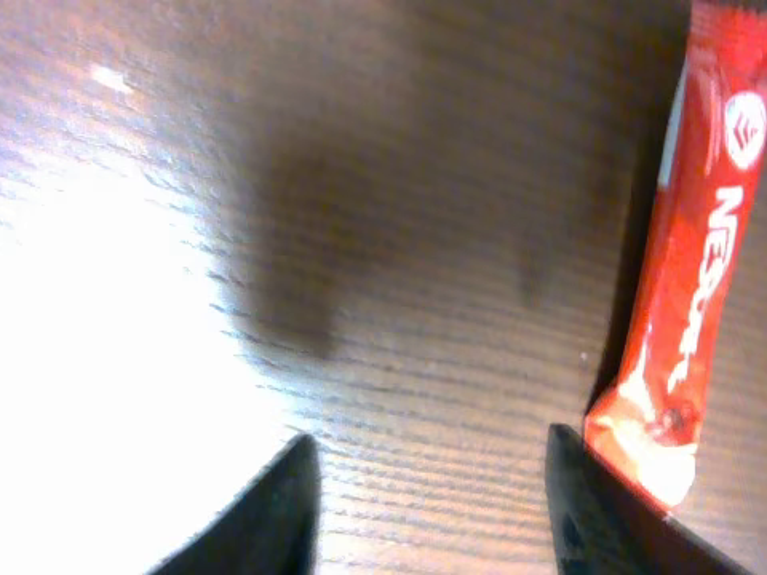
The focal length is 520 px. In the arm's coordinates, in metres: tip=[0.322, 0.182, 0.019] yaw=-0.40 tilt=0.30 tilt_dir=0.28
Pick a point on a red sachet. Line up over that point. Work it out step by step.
Red sachet: at (643, 422)
Spot straight below the gripper: (391, 402)
Error right in the image ≈ 0.063 m
Error up in the image ≈ -0.008 m
Image right, in the arm's axes = (cos(yaw), sin(yaw)) = (cos(-0.40), sin(-0.40)) = (0.921, -0.389)
Image up, in the arm's axes = (-sin(yaw), cos(yaw)) = (0.389, 0.921)
Move = error right * image right + error up * image up = 0.063 * (0.921, -0.389) + (-0.008) * (0.389, 0.921) = (0.055, -0.032) m
Target = tip + move = (0.322, 0.182) + (0.055, -0.032) = (0.377, 0.150) m
Distance to move = sqrt(0.055^2 + (-0.032)^2) = 0.064 m
Lined up before moving (within 0.02 m)? 0.064 >= 0.02, so no
